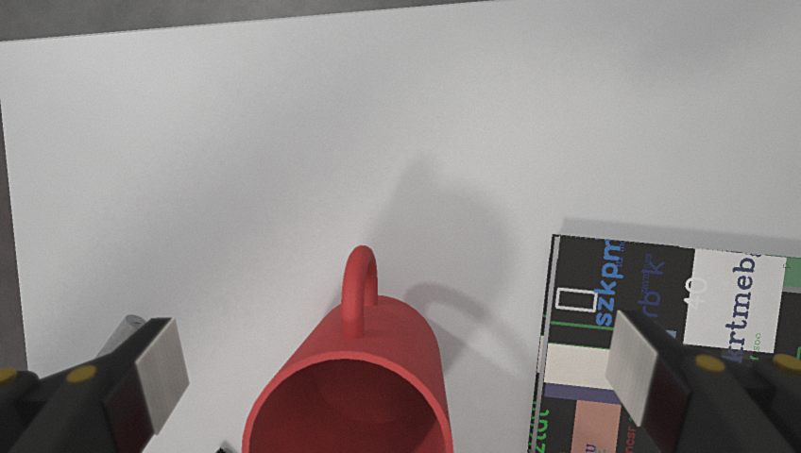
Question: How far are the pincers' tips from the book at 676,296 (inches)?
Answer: 8.7 inches

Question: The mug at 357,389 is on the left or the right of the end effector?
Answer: Left

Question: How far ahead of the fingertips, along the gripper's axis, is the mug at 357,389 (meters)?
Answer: 0.136 meters

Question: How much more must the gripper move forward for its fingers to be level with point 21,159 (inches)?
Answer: 7.7 inches

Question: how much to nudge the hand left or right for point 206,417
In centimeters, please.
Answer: Left: 12.4 centimeters

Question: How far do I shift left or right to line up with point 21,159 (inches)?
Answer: Left: 9.5 inches

